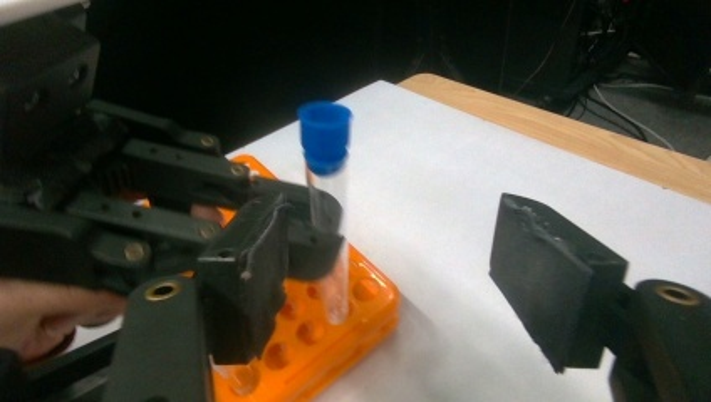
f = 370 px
- From the camera, how far is point (x=475, y=203)? In centimeters, please.
- ~35.6 centimetres
- From the camera, how far is point (x=173, y=295)? In centimeters, please.
- ~6.7 centimetres
- From the camera, how far is point (x=535, y=309)? In centimeters, please.
- ~8.5 centimetres
